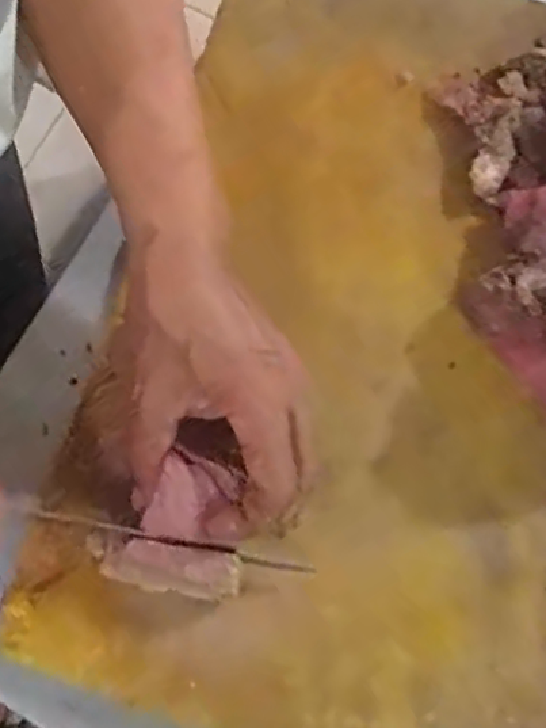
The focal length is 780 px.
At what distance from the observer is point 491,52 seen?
51.2 centimetres

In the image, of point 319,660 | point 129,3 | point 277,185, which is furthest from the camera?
point 277,185

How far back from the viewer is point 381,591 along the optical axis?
42.5 cm

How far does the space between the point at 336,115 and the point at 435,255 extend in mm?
107

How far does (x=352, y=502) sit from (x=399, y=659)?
0.240 ft

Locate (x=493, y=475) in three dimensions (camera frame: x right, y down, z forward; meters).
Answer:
(0.111, 0.054, 0.453)

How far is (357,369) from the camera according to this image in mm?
454

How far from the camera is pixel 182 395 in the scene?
355mm

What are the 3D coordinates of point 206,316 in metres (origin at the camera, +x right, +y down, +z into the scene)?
(-0.030, -0.022, 0.346)

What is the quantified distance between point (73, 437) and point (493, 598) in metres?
0.225

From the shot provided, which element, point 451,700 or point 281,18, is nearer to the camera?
point 451,700

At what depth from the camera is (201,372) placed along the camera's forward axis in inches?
13.48

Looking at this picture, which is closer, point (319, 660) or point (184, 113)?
point (184, 113)

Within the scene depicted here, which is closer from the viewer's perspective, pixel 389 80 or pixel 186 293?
pixel 186 293

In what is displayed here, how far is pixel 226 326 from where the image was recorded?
34.8 centimetres

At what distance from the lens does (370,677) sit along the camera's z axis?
414 mm

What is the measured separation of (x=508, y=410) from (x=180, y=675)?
0.724ft

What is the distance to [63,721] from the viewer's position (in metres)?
0.397

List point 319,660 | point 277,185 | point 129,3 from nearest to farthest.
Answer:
point 129,3, point 319,660, point 277,185

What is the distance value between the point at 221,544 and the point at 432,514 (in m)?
0.125

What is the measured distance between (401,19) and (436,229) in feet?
0.488

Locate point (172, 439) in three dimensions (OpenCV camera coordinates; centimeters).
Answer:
(-4.7, 3.3, 36.4)

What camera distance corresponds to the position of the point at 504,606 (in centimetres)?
44.0
